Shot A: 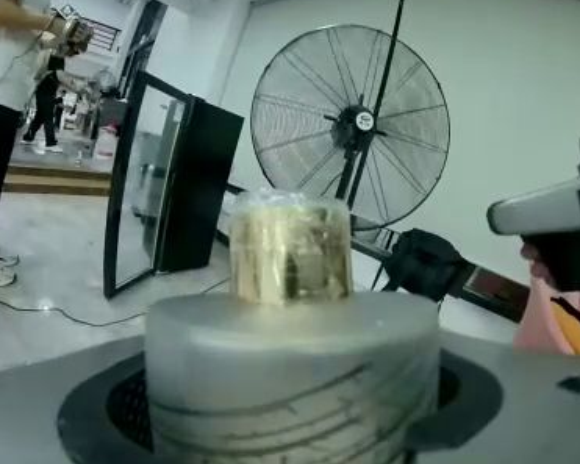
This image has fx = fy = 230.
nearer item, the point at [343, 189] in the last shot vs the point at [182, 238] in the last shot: the point at [343, 189] in the last shot
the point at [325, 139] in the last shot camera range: 0.86 meters
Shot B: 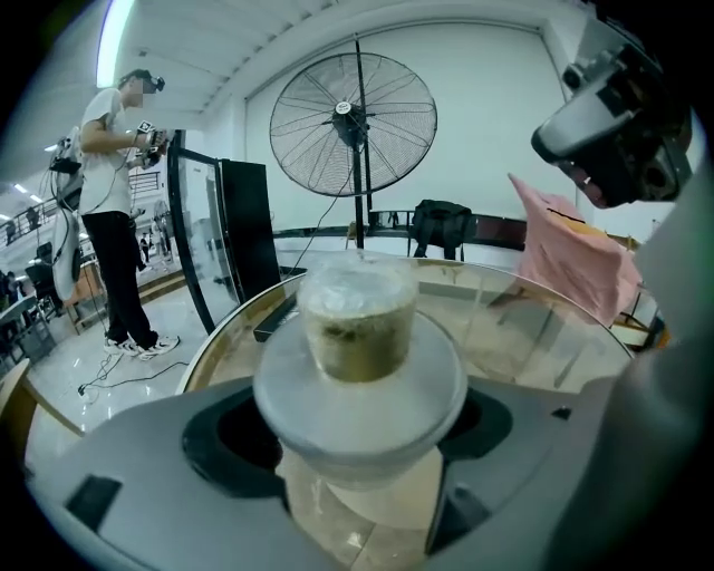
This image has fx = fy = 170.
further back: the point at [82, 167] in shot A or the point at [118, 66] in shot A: the point at [118, 66] in shot A
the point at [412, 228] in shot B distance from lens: 1.23 meters
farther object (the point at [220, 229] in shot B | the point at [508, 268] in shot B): the point at [508, 268] in shot B
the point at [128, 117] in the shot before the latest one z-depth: 0.75 meters
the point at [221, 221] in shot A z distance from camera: 2.12 meters
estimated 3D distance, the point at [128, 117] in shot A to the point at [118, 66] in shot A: 7.68 meters
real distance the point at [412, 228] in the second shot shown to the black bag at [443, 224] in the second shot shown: 0.25 meters
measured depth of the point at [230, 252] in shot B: 0.97 meters
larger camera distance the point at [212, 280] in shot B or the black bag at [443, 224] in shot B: the black bag at [443, 224] in shot B
